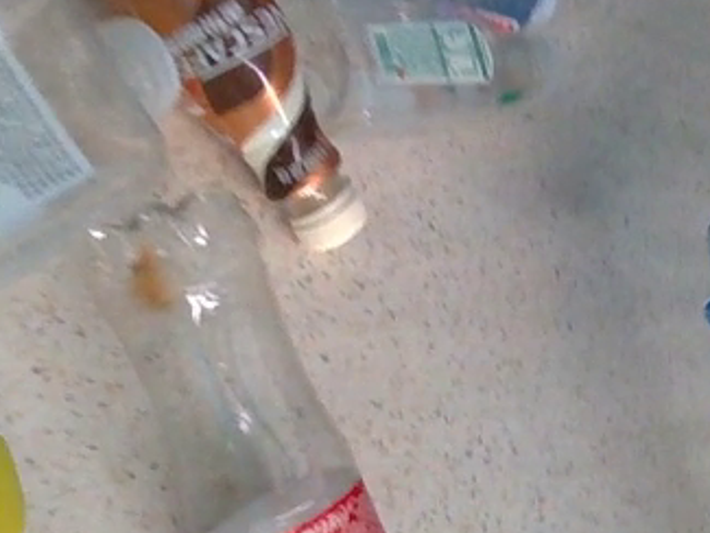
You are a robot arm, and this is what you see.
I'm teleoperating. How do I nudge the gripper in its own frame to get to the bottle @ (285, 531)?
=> Left: 4.8 cm, down: 15.6 cm and forward: 12.3 cm
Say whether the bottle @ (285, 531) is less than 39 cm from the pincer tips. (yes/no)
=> Yes
